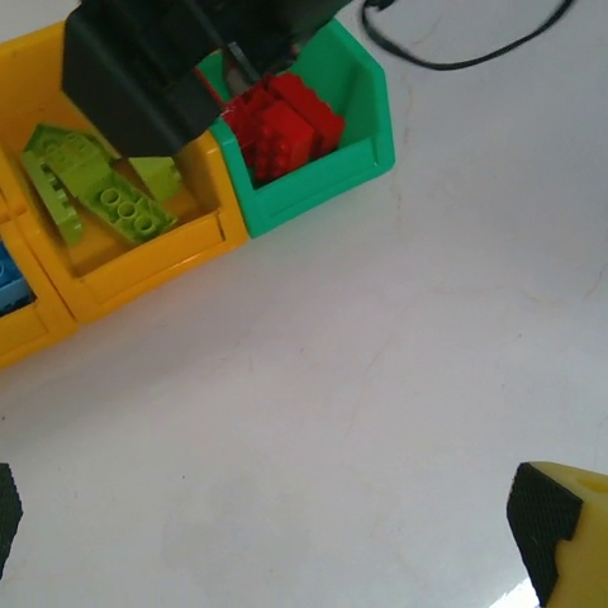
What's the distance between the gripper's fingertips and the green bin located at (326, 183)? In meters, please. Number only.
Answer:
0.273
